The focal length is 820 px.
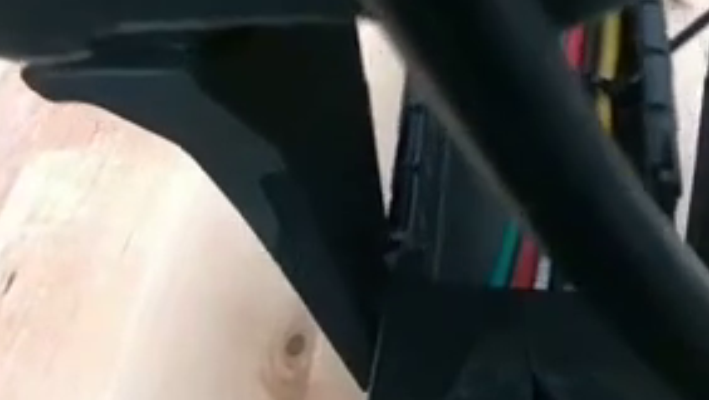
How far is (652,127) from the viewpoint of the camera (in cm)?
12.9

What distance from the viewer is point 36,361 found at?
0.18 metres

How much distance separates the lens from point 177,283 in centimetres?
18.3

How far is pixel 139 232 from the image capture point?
0.633ft

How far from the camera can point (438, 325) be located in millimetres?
120

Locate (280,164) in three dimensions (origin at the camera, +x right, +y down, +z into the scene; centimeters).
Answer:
(-1.0, -0.5, 12.1)

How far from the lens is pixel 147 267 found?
0.611ft

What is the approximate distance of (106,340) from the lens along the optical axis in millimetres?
176

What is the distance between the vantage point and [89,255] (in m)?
0.19

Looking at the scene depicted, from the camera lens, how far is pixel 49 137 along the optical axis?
217mm
